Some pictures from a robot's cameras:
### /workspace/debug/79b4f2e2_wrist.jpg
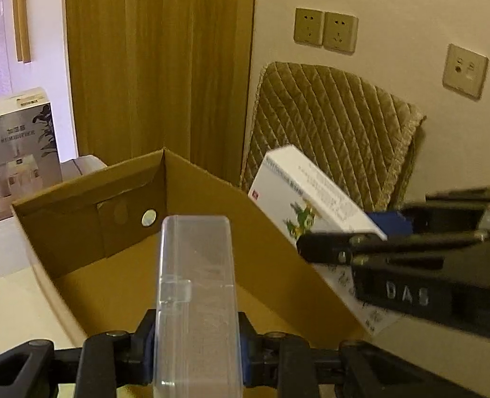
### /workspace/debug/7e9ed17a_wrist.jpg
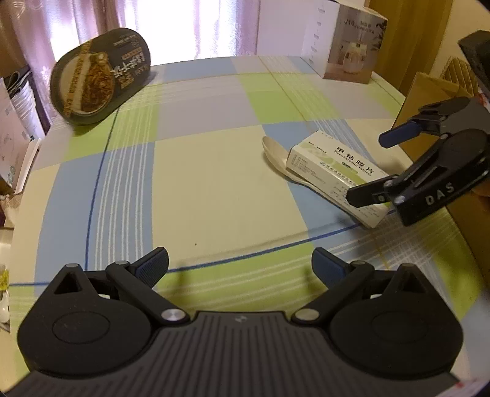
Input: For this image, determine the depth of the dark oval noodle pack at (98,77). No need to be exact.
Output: 27 centimeters
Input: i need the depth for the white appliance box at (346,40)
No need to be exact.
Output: 35 centimeters
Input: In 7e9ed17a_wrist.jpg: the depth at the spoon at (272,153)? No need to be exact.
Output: 25 centimeters
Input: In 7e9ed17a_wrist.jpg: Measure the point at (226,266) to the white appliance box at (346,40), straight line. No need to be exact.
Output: 46 centimeters
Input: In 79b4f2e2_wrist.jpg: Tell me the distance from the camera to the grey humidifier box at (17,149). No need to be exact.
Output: 47 centimeters
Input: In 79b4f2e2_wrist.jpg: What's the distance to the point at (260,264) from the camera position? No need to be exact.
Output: 40 centimeters
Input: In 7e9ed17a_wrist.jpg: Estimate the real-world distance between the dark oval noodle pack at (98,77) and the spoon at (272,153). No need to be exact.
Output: 29 centimeters
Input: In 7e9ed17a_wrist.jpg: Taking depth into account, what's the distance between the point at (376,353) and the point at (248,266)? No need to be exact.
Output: 16 centimeters
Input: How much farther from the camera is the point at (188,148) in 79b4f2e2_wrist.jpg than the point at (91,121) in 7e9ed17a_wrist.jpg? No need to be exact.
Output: 64 centimeters
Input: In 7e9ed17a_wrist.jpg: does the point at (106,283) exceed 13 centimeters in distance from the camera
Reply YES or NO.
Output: NO
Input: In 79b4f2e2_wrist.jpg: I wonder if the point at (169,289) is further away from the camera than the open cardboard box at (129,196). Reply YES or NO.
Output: NO
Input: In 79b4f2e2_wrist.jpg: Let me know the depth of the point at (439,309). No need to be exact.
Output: 11 centimeters
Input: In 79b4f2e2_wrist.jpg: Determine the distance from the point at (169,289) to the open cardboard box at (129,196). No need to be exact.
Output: 34 centimeters
